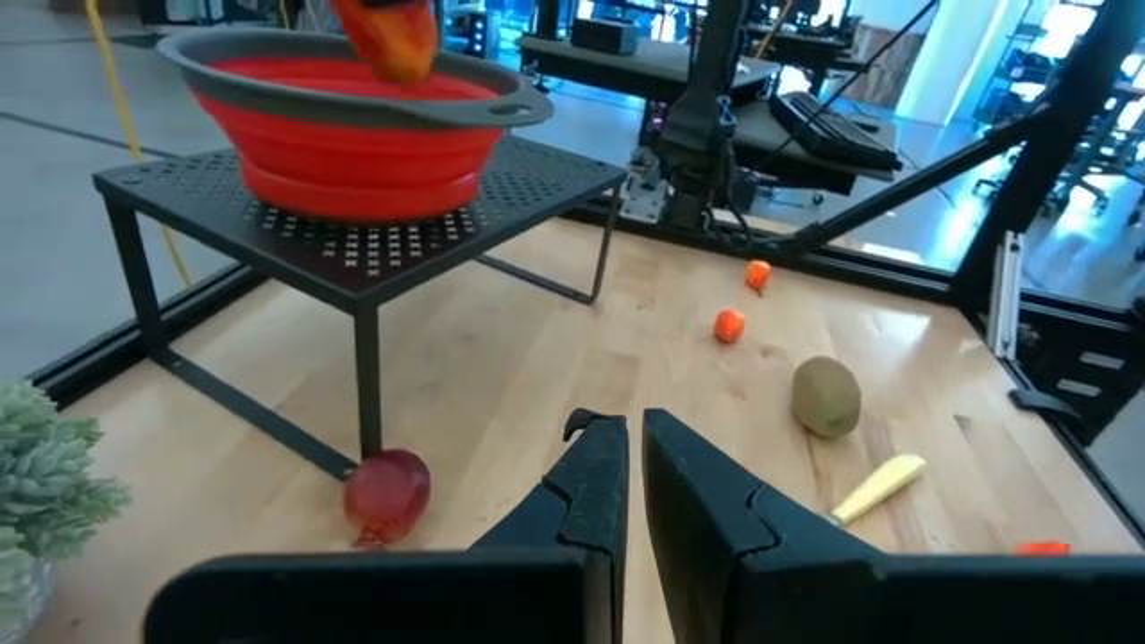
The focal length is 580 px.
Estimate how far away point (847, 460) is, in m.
0.440
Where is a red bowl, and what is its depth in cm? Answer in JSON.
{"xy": [335, 170], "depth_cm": 29.4}
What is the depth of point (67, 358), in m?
0.377
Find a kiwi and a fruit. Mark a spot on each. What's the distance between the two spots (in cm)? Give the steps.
Kiwi: at (825, 390), depth ≈ 45.0 cm
Fruit: at (387, 483), depth ≈ 30.6 cm
Difference across the image ≈ 29.6 cm
Depth difference = 45.0 - 30.6 = 14.4 cm
Straight-line distance = sqrt(difference across the image^2 + depth difference^2) = sqrt(29.6^2 + 14.4^2) = 32.9 cm
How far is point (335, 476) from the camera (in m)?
0.353
